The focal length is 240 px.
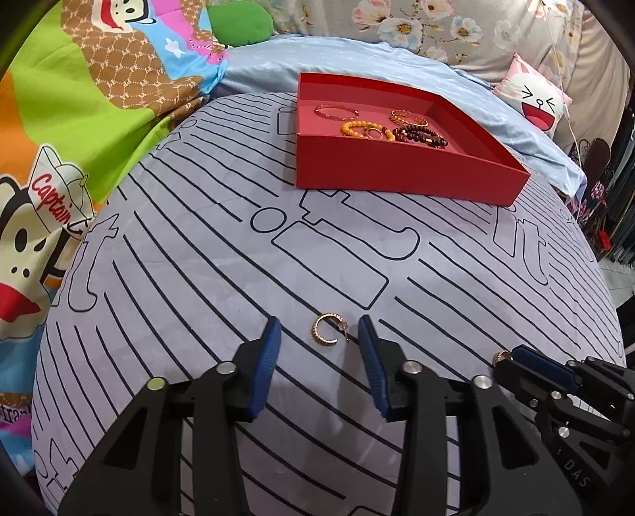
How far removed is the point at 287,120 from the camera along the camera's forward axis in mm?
275

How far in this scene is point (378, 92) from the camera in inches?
12.41

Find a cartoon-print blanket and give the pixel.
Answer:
(79, 118)

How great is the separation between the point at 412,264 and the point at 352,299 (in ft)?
0.168

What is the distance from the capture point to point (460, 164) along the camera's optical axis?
16.8cm

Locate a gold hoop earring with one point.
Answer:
[316, 333]

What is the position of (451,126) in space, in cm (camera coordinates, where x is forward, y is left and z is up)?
(29.9, -20.8, 20.5)

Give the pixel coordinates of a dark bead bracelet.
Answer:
(420, 134)

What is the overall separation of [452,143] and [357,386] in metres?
0.340

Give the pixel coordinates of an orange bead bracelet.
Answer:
[363,129]

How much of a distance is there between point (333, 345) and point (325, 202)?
10.9cm

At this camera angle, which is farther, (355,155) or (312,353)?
(355,155)

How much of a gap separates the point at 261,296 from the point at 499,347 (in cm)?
16.1

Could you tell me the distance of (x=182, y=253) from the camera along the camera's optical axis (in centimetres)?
14.7

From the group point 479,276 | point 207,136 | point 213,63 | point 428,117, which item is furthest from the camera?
point 213,63

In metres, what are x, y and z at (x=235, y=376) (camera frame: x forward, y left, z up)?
(0.072, 0.028, -0.040)

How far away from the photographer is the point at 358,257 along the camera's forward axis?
0.157 m

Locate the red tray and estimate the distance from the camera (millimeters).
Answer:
(397, 174), 181 millimeters

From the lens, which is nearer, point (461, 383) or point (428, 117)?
point (461, 383)

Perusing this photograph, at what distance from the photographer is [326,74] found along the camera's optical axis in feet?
0.957

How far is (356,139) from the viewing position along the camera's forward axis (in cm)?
15.4

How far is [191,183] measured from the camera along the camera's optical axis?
18.8 cm
